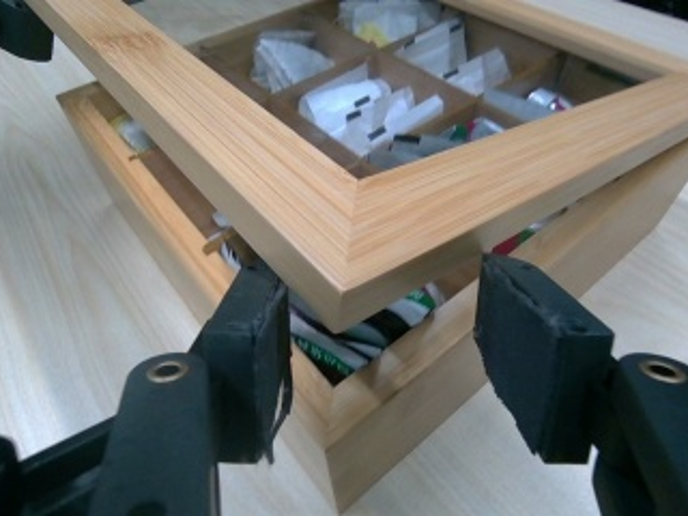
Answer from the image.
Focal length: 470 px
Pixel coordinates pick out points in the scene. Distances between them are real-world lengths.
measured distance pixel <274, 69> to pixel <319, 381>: 176 millimetres.
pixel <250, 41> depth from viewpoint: 274 millimetres.
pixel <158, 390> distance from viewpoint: 61 millimetres.
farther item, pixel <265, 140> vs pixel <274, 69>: Pixel <274, 69>.
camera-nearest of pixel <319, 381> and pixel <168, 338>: Pixel <319, 381>.
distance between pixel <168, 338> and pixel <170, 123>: 141 millimetres.
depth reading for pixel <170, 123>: 113 millimetres.
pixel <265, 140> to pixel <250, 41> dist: 196 millimetres.
